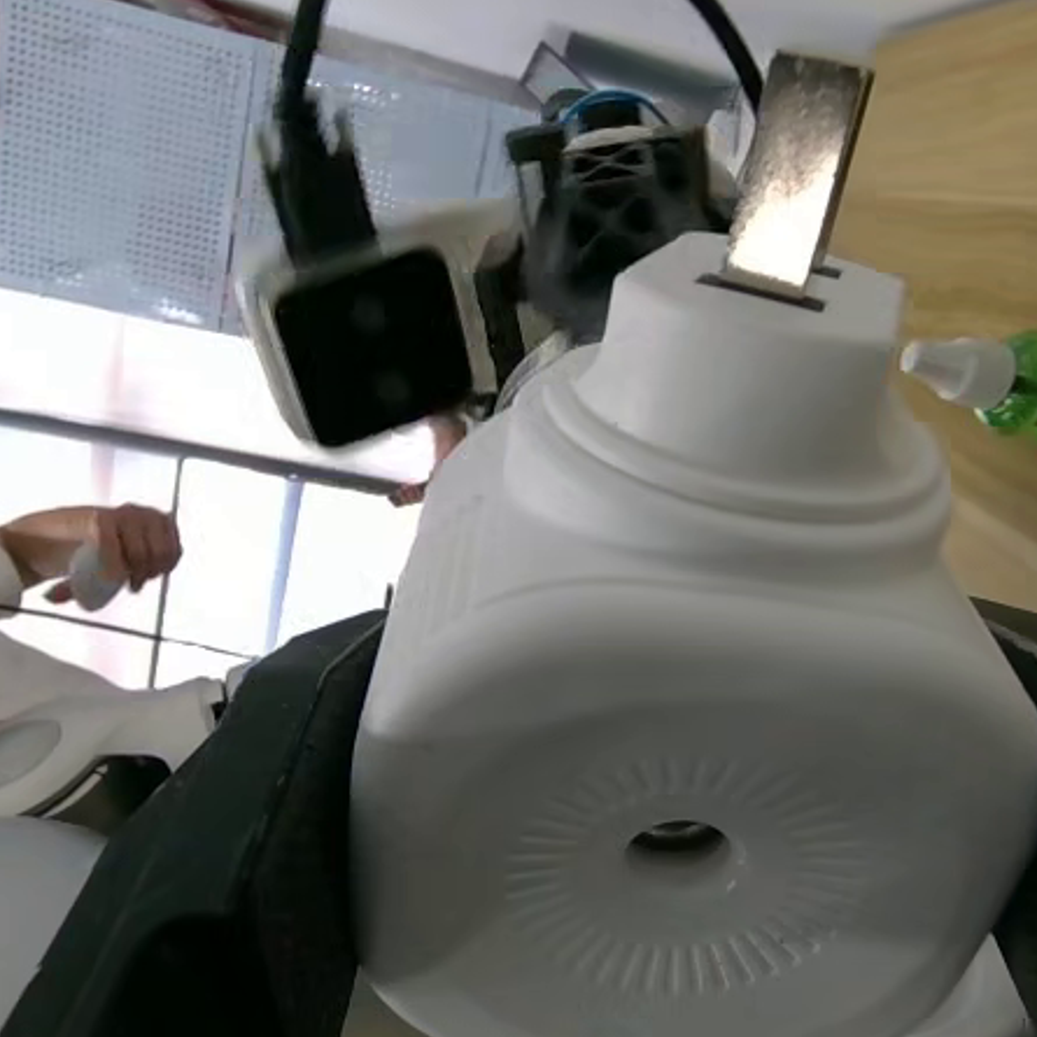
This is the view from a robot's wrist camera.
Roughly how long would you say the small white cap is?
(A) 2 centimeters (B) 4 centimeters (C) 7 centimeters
B
